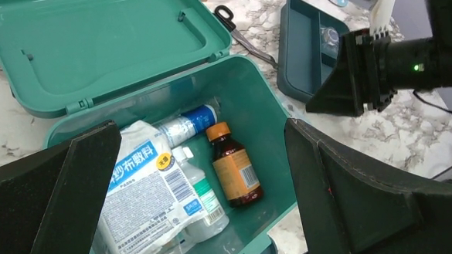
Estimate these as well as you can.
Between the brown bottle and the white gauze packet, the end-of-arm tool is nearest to the white gauze packet.
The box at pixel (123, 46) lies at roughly 0.313 meters from the camera.
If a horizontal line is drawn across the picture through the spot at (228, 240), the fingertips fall above it.
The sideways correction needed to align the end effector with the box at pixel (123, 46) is 0.088 meters to the left.
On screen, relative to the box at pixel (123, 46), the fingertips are lower.
